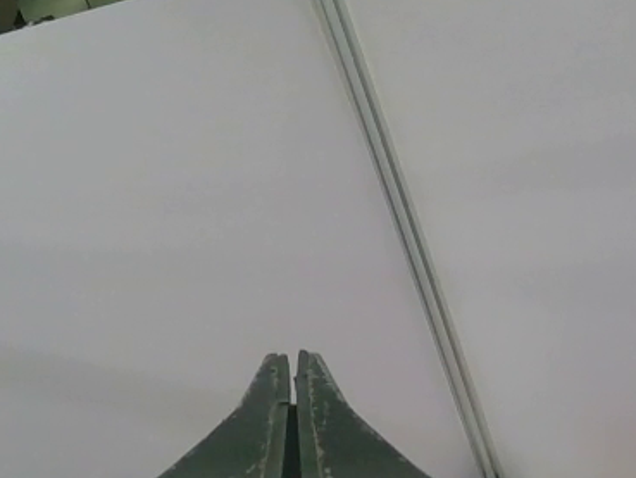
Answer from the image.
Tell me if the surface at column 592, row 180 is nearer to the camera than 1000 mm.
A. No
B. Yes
B
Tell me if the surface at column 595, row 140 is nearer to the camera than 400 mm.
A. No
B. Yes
A
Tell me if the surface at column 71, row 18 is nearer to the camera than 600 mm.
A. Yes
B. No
B
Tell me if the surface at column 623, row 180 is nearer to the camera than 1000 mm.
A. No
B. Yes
B
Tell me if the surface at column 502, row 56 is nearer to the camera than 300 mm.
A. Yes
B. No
B
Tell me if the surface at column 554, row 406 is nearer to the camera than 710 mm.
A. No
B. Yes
A
